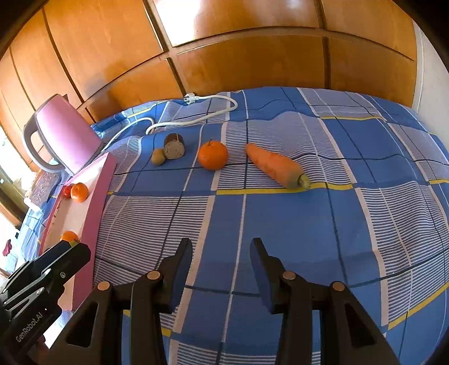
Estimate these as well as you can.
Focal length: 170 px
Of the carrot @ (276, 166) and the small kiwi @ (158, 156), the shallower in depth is the carrot.
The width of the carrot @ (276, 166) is 29 millimeters.
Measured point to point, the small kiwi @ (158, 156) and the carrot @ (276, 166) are 178 millimeters apart.
